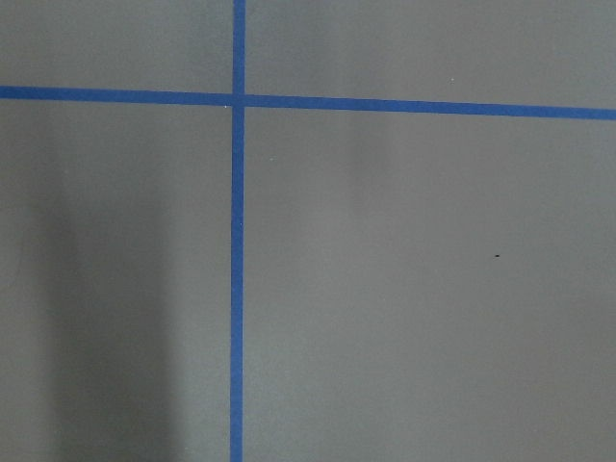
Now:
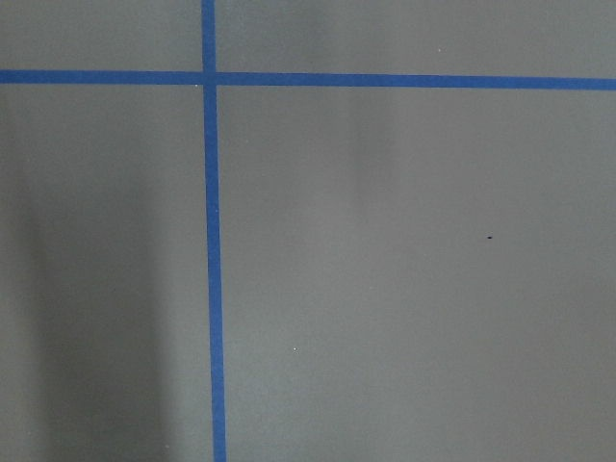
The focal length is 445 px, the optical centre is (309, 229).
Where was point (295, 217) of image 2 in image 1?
[314, 231]
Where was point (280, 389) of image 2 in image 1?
[295, 395]
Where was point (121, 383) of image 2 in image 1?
[145, 386]
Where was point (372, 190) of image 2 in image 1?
[387, 207]
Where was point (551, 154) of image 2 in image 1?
[556, 178]
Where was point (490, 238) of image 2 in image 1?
[498, 256]
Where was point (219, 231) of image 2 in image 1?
[243, 243]
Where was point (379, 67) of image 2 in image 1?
[396, 94]
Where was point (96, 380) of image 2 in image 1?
[121, 382]
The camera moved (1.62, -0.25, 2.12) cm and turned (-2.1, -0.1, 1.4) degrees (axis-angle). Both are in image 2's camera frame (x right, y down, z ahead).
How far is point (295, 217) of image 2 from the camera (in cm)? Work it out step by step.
Match in image 1: (314, 231)
Lens distortion: small
Without the rotation = (314, 231) rotated by (2.1, 0.1, -1.4) degrees = (315, 215)
Shift in x = 315 − 295 = 20 px
Pixels from centre = 315 − 309 = 6 px
Depth = (focal length × move right − pixels from centre × move ahead) ÷ shift = (445 × 1.62 − 6 × 2.12) ÷ 20 = (720.9 − 12.72) ÷ 20 = 708.18 ÷ 20 = 35.4 cm
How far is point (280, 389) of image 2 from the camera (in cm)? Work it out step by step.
Match in image 1: (295, 395)
Lens distortion: small
Without the rotation = (295, 395) rotated by (2.1, 0.1, -1.4) degrees = (300, 377)
Shift in x = 300 − 280 = 20 px
Pixels from centre = 300 − 309 = -9 px
Depth = (focal length × move right − pixels from centre × move ahead) ÷ shift = (445 × 1.62 − (-9) × 2.12) ÷ 20 = (720.9 − (-19.08)) ÷ 20 = 739.98 ÷ 20 = 37.0 cm
